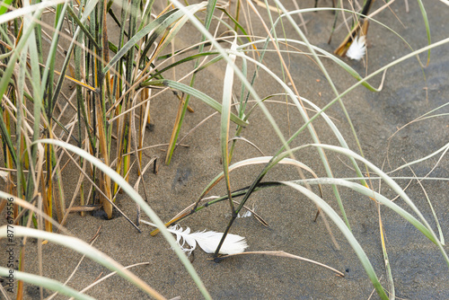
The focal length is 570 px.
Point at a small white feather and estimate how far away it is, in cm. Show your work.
Position in the image: (208, 241)
Opposite edges: (168, 230), (247, 247)
Size in the image = √((247 - 168)² + (247 - 230)²) = 81 px
Physical size ≈ 8.0 cm
Depth = focal length × physical size / size in the image = 570 × 8.0 / 81 = 56.3 cm
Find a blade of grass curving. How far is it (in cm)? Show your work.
Position in the image: (227, 121)
Opposite edges: (218, 247), (234, 37)
Size in the image = √((234 - 218)² + (247 - 37)²) = 211 px
Physical size ≈ 16.1 cm
Depth = focal length × physical size / size in the image = 570 × 16.1 / 211 = 43.5 cm
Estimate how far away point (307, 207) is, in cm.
62.8
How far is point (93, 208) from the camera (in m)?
0.57
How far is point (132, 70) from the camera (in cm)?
53.2
